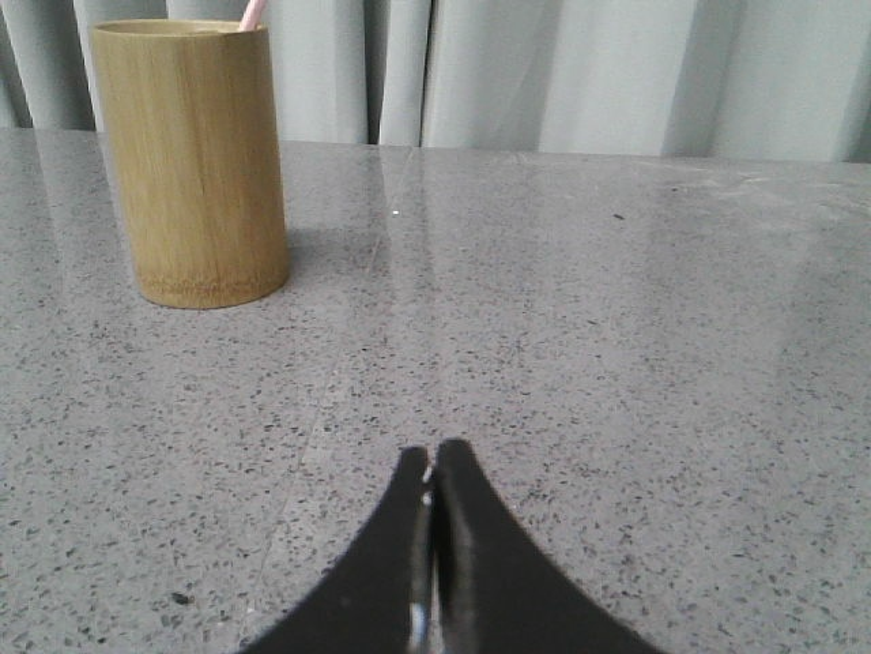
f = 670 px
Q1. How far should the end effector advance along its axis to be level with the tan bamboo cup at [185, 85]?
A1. about 20.3 cm

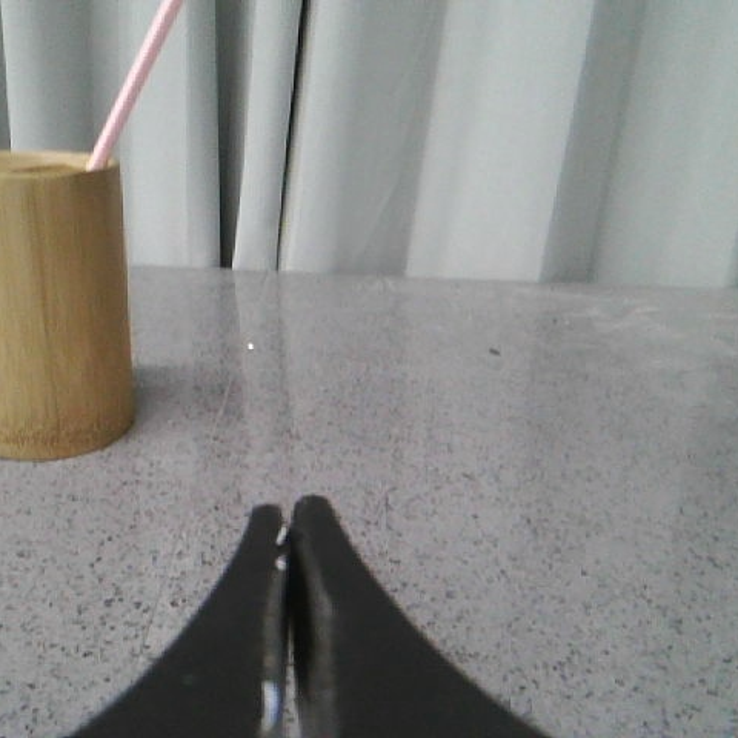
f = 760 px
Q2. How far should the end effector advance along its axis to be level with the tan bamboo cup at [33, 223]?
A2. about 20.8 cm

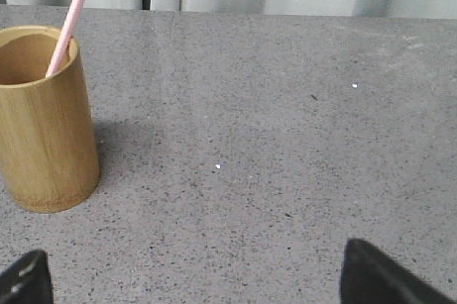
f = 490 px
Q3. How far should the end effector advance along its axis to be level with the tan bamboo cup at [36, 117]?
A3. about 22.1 cm

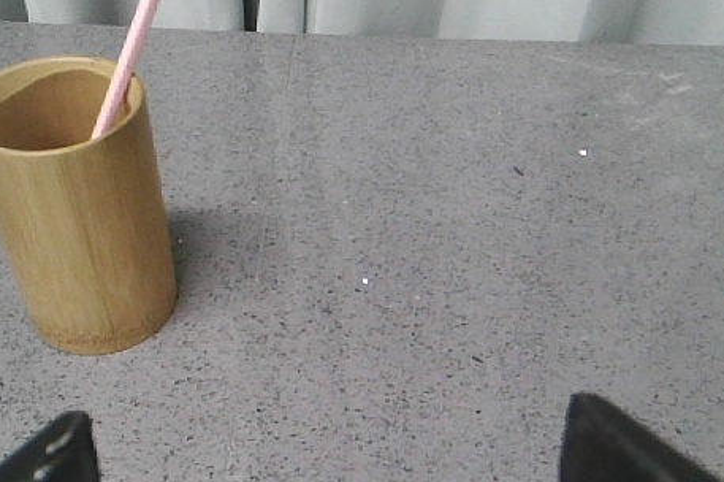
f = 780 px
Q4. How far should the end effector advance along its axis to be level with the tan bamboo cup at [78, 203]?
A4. about 22.2 cm

